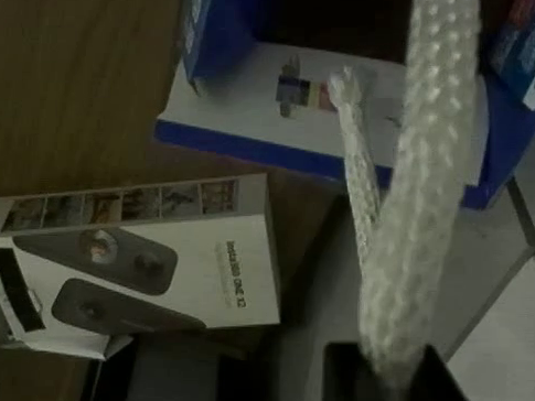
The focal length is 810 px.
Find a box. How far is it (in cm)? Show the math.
Position in the image: (132, 259)
Edges: (119, 188), (132, 333)
Size in pixels = √((132 − 119)² + (333 − 188)²) = 146 px
Physical size ≈ 12.2 cm
Distance = focal length × physical size ÷ size in pixels = 810 × 12.2 ÷ 146 = 67.7 cm
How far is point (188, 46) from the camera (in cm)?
35.2
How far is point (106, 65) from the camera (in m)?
0.596
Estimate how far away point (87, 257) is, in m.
0.633
